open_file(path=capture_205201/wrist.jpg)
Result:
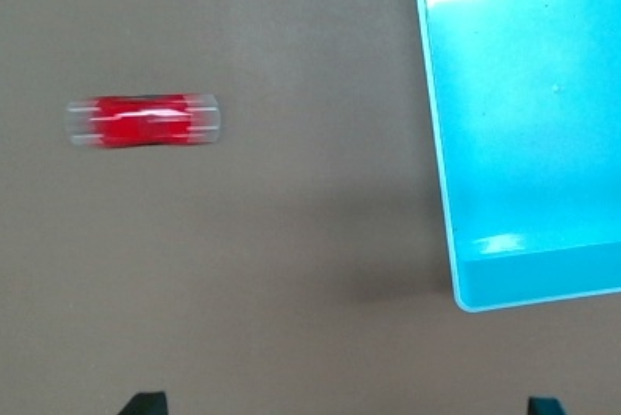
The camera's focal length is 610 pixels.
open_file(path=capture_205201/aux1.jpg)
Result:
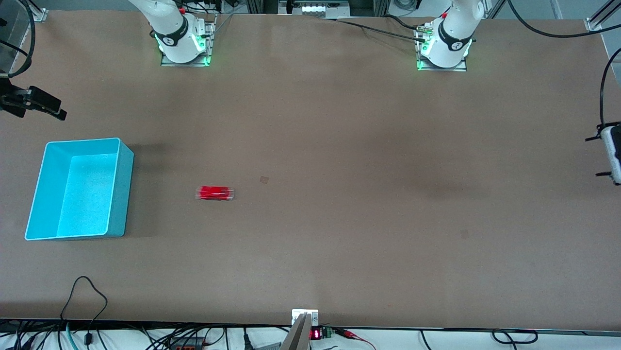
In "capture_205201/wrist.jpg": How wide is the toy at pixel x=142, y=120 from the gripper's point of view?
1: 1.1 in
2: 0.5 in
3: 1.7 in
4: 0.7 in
3

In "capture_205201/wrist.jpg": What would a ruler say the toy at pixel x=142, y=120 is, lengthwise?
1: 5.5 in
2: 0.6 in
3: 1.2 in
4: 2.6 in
1

